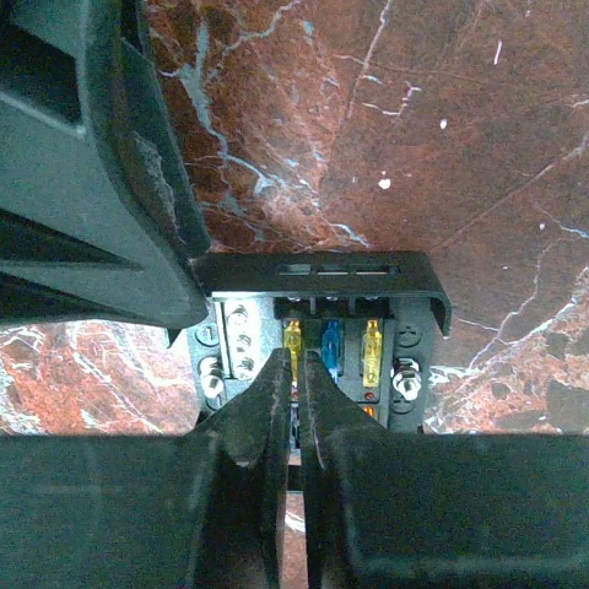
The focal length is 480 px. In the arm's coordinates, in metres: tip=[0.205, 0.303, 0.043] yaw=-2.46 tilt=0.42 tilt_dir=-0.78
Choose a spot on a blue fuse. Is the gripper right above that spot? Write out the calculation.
Blue fuse: at (329, 344)
Where the gripper would land: (288, 306)
Offset right in the picture ≈ 0.015 m
Offset up in the picture ≈ 0.003 m
Picture right, in the arm's axes = (cos(yaw), sin(yaw)) = (cos(-2.46), sin(-2.46)) = (-0.777, -0.630)
Picture up, in the arm's axes = (-sin(yaw), cos(yaw)) = (0.630, -0.777)
Move = offset right × picture right + offset up × picture up = 0.015 × (-0.777, -0.630) + 0.003 × (0.630, -0.777) = (-0.010, -0.012) m
New position = tip + move = (0.205, 0.303) + (-0.010, -0.012) = (0.195, 0.291) m
Length of the move = √((-0.010)² + (-0.012)²) = 0.016 m
Lined up (within 0.02 m)? 0.016 < 0.02, so yes
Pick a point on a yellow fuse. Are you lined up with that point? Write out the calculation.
Yellow fuse: at (373, 338)
Where the gripper would land: (288, 306)
Offset right in the picture ≈ 0.029 m
Offset up in the picture ≈ 0.005 m (as if seen from straight overhead; perspective puts the point's pixel below the landing spot)
Picture right, in the arm's axes = (cos(yaw), sin(yaw)) = (cos(-2.46), sin(-2.46)) = (-0.777, -0.630)
Picture up, in the arm's axes = (-sin(yaw), cos(yaw)) = (0.630, -0.777)
Move = offset right × picture right + offset up × picture up = 0.029 × (-0.777, -0.630) + 0.005 × (0.630, -0.777) = (-0.019, -0.022) m
New position = tip + move = (0.205, 0.303) + (-0.019, -0.022) = (0.186, 0.281) m
Length of the move = √((-0.019)² + (-0.022)²) = 0.029 m
Lined up (within 0.02 m)? 0.029 ≥ 0.02, so no
